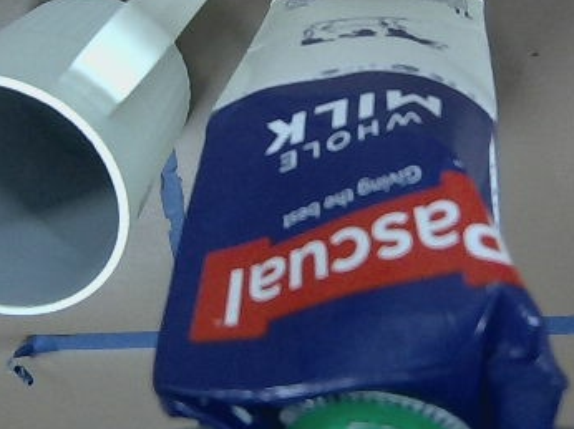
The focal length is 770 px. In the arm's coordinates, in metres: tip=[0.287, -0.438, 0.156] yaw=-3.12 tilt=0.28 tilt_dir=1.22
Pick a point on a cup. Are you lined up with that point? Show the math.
Cup: pixel (10, 166)
Spot straight below the gripper: (363, 120)
Gap right in the image: about -0.129 m
Gap up in the image: about -0.005 m
Image right, in the arm's axes = (cos(yaw), sin(yaw)) = (cos(-3.12), sin(-3.12)) = (-1.000, -0.022)
Image up, in the arm's axes = (-sin(yaw), cos(yaw)) = (0.022, -1.000)
Move = gap right * image right + gap up * image up = -0.129 * (-1.000, -0.022) + (-0.005) * (0.022, -1.000) = (0.129, 0.008) m
New position = tip + move = (0.287, -0.438) + (0.129, 0.008) = (0.416, -0.430) m
Distance to move = sqrt(0.129^2 + 0.008^2) = 0.129 m
Lined up (within 0.02 m)? 0.129 >= 0.02, so no
